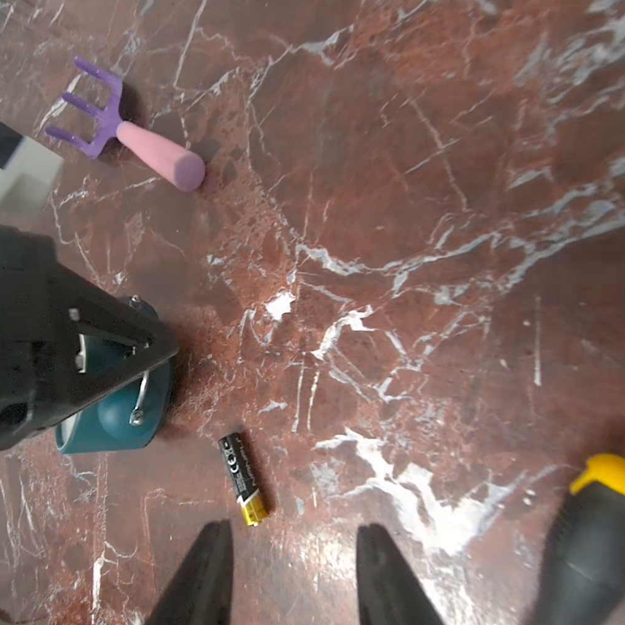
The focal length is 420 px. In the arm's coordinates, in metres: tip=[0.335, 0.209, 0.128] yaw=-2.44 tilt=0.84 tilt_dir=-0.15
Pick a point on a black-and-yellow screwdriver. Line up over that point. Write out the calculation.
Black-and-yellow screwdriver: at (591, 557)
Going straight down, the gripper lands at: (447, 450)
Error right in the picture ~ 0.052 m
Error up in the picture ~ -0.023 m
Picture right, in the arm's axes = (cos(yaw), sin(yaw)) = (cos(-2.44), sin(-2.44)) = (-0.764, -0.645)
Picture up, in the arm's axes = (-sin(yaw), cos(yaw)) = (0.645, -0.764)
Move = error right * picture right + error up * picture up = 0.052 * (-0.764, -0.645) + (-0.023) * (0.645, -0.764) = (-0.055, -0.016) m
Goal = tip + move = (0.335, 0.209) + (-0.055, -0.016) = (0.280, 0.193) m
Length of the move = sqrt((-0.055)**2 + (-0.016)**2) = 0.057 m
Lined up to begin with (within 0.02 m)? 0.057 >= 0.02, so no
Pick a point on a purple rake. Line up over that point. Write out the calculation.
Purple rake: at (129, 140)
Going straight down, the gripper lands at: (447, 450)
Error right in the picture ~ -0.232 m
Error up in the picture ~ 0.199 m
Picture right, in the arm's axes = (cos(yaw), sin(yaw)) = (cos(-2.44), sin(-2.44)) = (-0.764, -0.645)
Picture up, in the arm's axes = (-sin(yaw), cos(yaw)) = (0.645, -0.764)
Move = error right * picture right + error up * picture up = -0.232 * (-0.764, -0.645) + 0.199 * (0.645, -0.764) = (0.306, -0.002) m
Goal = tip + move = (0.335, 0.209) + (0.306, -0.002) = (0.641, 0.207) m
Length of the move = sqrt(0.306**2 + (-0.002)**2) = 0.306 m
Lined up to begin with (within 0.02 m)? 0.306 >= 0.02, so no
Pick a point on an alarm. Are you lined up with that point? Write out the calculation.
Alarm: at (122, 423)
Going straight down, the gripper lands at: (447, 450)
Error right in the picture ~ -0.187 m
Error up in the picture ~ -0.001 m
Picture right, in the arm's axes = (cos(yaw), sin(yaw)) = (cos(-2.44), sin(-2.44)) = (-0.764, -0.645)
Picture up, in the arm's axes = (-sin(yaw), cos(yaw)) = (0.645, -0.764)
Move = error right * picture right + error up * picture up = -0.187 * (-0.764, -0.645) + (-0.001) * (0.645, -0.764) = (0.142, 0.121) m
Goal = tip + move = (0.335, 0.209) + (0.142, 0.121) = (0.477, 0.330) m
Length of the move = sqrt(0.142**2 + 0.121**2) = 0.187 m
Lined up (within 0.02 m)? 0.187 >= 0.02, so no
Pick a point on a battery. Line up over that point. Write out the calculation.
Battery: at (243, 480)
Going straight down, the gripper lands at: (447, 450)
Error right in the picture ~ -0.114 m
Error up in the picture ~ -0.028 m
Picture right, in the arm's axes = (cos(yaw), sin(yaw)) = (cos(-2.44), sin(-2.44)) = (-0.764, -0.645)
Picture up, in the arm's axes = (-sin(yaw), cos(yaw)) = (0.645, -0.764)
Move = error right * picture right + error up * picture up = -0.114 * (-0.764, -0.645) + (-0.028) * (0.645, -0.764) = (0.069, 0.095) m
Goal = tip + move = (0.335, 0.209) + (0.069, 0.095) = (0.404, 0.304) m
Length of the move = sqrt(0.069**2 + 0.095**2) = 0.117 m
Lined up to begin with (within 0.02 m)? 0.117 >= 0.02, so no
